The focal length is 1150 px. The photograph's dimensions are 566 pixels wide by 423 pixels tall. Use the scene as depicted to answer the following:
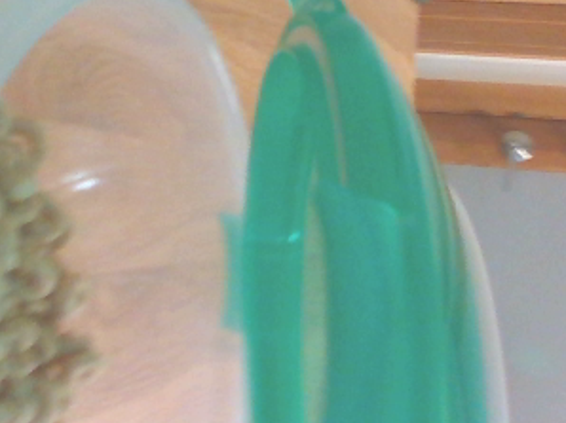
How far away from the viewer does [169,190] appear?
0.460m

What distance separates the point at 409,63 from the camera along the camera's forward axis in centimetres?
93.9

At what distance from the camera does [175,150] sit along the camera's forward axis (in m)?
0.464

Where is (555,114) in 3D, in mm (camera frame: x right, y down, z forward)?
(597, -213, 2524)

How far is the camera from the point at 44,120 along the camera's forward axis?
35.7 centimetres

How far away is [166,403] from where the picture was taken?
0.469 metres

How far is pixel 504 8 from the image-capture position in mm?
2298

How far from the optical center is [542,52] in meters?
2.284

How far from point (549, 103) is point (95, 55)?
7.325ft

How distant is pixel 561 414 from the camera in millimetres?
2696

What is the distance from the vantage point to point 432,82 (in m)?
2.578

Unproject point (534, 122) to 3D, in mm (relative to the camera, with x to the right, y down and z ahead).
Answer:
(562, -200, 2572)

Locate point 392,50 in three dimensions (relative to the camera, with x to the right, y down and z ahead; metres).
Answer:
(0.083, -0.123, 0.871)
